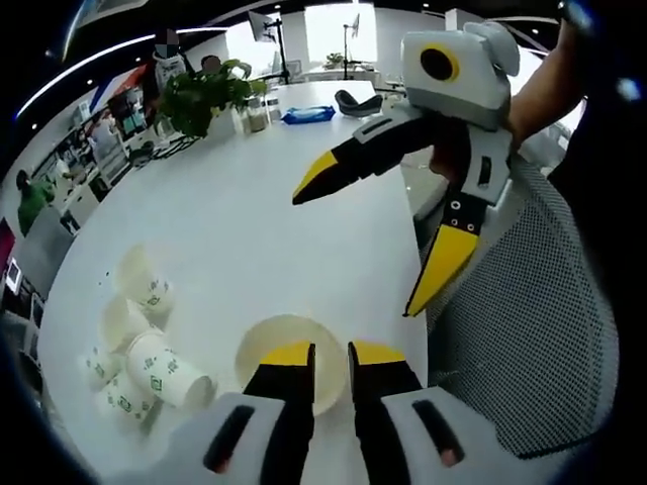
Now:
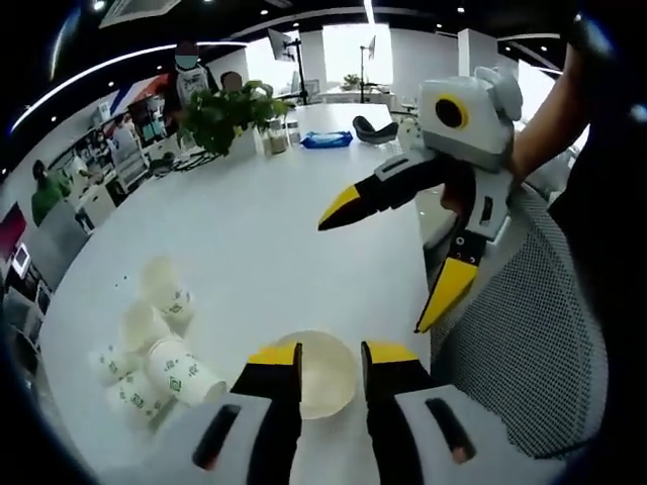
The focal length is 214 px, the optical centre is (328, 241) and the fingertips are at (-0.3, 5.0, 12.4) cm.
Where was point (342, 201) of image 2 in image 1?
[318, 169]
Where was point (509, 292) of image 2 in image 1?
[509, 264]
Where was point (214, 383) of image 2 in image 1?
[196, 379]
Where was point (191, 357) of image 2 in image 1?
[170, 351]
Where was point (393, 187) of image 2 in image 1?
[375, 150]
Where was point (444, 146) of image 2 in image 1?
[431, 102]
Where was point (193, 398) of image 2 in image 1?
[176, 397]
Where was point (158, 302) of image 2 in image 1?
[135, 295]
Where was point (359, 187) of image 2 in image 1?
[336, 152]
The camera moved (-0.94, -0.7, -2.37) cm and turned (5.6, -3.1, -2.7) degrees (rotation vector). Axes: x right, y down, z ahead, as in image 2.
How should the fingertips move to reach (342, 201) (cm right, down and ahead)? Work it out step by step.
In image 1: (318, 169)
Lens distortion: too large to triangulate
Estimated depth ≈ 18.7 cm
Right of the camera = (x − centre x) × depth ÷ focal length = (342 − 328) × 18.7 ÷ 214 = 1.2 cm
Down from the camera = (y − centre y) × depth ÷ focal length = (201 − 241) × 18.7 ÷ 214 = -3.5 cm
Offset = (right, down, depth) − fingertips = (1.2, -3.5, 18.7) − (-0.3, 5.0, 12.4) = (1.5, -8.5, 6.3) cm
If I closed now, would that point be between the fingertips? no
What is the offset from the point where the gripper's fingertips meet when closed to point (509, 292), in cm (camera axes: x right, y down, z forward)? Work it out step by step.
In image 1: (509, 264)
Lens distortion: too large to triangulate
Estimated depth ≈ 20.5 cm
Right of the camera ≈ 24.3 cm
Down from the camera ≈ 6.8 cm
Offset = (right, down, depth) − fingertips = (24.3, 6.8, 20.5) − (-0.3, 5.0, 12.4) = (24.6, 1.8, 8.1) cm
If I closed now, would that point be between the fingertips? no
